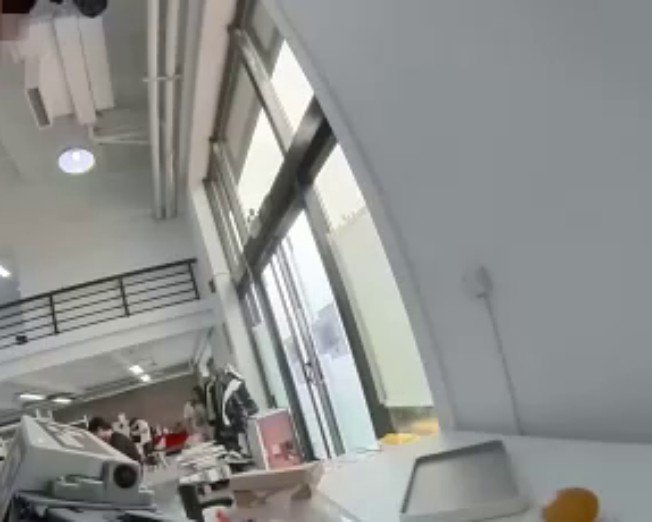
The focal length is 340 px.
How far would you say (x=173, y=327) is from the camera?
4681mm

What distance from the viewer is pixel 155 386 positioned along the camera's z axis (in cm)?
468.9

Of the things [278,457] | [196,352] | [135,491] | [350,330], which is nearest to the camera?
[135,491]

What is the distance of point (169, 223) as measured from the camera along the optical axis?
210.13 inches

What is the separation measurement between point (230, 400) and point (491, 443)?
3.471 metres

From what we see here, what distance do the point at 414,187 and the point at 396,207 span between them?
13.4cm

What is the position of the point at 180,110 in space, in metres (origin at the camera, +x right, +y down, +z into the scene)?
(-1.764, -2.039, 4.171)

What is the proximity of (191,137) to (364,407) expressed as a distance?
389.1cm

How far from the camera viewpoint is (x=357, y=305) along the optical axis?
248.6cm

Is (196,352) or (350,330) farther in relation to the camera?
(196,352)

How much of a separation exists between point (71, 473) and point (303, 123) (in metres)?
2.600

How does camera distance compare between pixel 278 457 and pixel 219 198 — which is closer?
pixel 278 457

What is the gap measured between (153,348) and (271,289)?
2538 mm

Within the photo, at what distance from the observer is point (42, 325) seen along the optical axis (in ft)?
12.905

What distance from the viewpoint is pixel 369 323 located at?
2400 millimetres

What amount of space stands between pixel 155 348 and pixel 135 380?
25.37 inches

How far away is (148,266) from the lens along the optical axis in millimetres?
5022

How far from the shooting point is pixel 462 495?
67.8 cm

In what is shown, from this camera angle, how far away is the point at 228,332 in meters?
4.379

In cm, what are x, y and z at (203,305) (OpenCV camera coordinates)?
(-185.7, 63.4, 497.0)

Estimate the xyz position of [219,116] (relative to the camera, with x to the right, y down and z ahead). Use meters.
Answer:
(-1.285, -1.908, 4.286)

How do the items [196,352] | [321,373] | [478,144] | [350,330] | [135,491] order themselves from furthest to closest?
[196,352], [321,373], [350,330], [478,144], [135,491]

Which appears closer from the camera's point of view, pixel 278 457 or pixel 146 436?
pixel 278 457
